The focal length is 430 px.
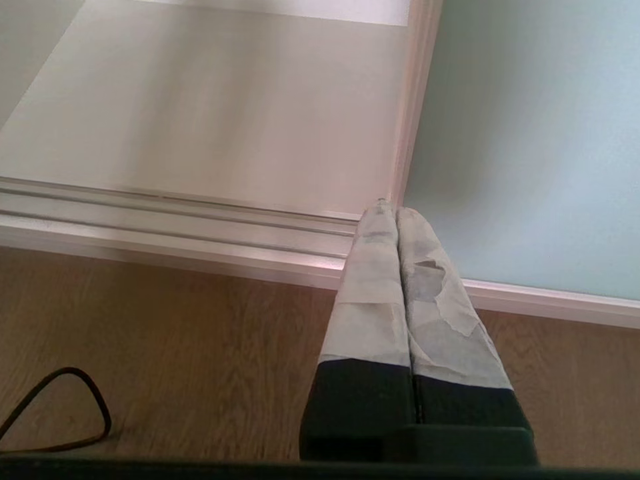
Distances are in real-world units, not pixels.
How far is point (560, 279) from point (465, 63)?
449mm

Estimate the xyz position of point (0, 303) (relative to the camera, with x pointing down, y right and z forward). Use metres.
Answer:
(0.108, -0.541, 0.761)

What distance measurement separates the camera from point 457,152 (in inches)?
15.59

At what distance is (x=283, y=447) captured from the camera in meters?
0.629

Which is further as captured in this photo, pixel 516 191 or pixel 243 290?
pixel 243 290

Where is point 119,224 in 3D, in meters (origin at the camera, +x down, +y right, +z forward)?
(-0.025, -0.332, 0.738)

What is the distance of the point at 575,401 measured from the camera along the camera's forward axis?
0.661 meters

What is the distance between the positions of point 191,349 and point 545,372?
587 millimetres

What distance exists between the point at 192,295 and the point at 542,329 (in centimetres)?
61.1

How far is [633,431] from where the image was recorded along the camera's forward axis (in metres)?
0.634

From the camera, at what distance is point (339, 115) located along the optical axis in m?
0.801

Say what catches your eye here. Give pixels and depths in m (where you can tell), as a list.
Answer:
- wooden floor (191, 347): 0.707 m
- door (217, 107): 0.824 m
- black cable (37, 407)

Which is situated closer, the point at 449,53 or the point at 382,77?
the point at 449,53

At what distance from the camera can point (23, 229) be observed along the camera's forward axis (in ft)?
2.460

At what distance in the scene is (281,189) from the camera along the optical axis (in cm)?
74.8

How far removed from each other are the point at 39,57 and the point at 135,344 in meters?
0.616

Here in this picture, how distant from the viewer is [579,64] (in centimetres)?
29.1

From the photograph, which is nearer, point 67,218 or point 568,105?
point 568,105
